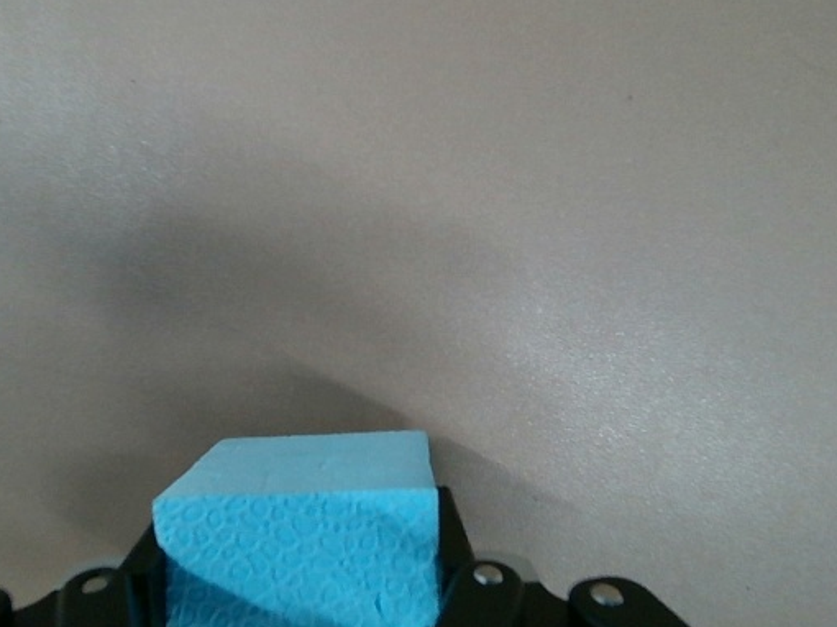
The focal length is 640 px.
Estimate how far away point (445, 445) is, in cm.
19.2
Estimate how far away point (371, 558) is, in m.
0.12
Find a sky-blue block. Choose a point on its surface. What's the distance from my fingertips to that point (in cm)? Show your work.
Where the fingertips would meet: at (311, 512), depth ≈ 16.4 cm
Sky-blue block: at (296, 540), depth ≈ 12.0 cm
Forward = object depth − fingertip depth = 12.0 − 16.4 = -4.4 cm
Right of the fingertips ≈ 0.0 cm
Down from the fingertips ≈ -1.1 cm
Distance = √(forward² + right² + down²) = √((-4.4)² + 0.0² + (-1.1)²) = 4.5 cm
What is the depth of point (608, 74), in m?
0.19
